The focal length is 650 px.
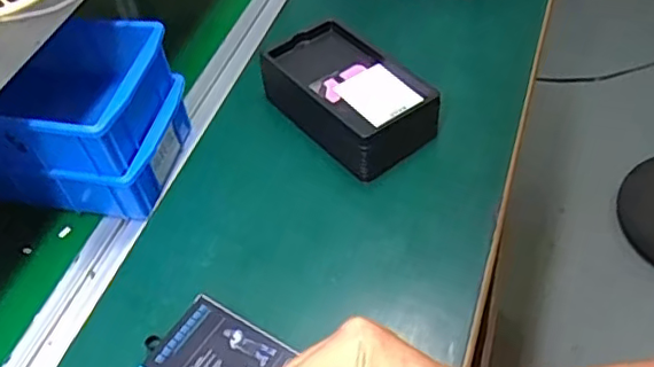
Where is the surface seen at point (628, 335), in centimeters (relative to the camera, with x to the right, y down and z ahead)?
(62.5, 31.5, 134.7)

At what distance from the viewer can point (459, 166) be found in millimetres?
619

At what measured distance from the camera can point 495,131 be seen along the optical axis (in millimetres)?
665

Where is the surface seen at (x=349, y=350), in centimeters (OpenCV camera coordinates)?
(1.1, 7.9, 30.6)

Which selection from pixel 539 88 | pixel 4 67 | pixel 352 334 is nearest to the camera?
pixel 352 334

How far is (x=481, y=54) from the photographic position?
715mm

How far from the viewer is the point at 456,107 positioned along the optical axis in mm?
660

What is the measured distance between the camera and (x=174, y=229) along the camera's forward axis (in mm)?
564

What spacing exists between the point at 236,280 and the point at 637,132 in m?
0.959

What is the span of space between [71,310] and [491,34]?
1.743 feet

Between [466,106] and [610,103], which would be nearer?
[466,106]

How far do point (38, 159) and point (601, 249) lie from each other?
46.32 inches

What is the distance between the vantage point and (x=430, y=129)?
23.64 inches

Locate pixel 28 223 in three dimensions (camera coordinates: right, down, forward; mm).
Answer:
(-289, 38, 628)

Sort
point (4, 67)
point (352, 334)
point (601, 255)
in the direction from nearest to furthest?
point (352, 334) < point (4, 67) < point (601, 255)

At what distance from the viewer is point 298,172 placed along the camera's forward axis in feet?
1.975

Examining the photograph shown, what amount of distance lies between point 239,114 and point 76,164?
0.167 metres

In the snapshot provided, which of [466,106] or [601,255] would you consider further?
[601,255]

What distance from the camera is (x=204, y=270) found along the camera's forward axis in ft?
1.777

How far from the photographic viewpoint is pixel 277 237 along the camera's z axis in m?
0.563

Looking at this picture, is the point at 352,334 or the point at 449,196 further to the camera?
the point at 449,196

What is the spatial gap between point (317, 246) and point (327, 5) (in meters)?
0.346

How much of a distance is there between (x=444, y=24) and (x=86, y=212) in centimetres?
41.5
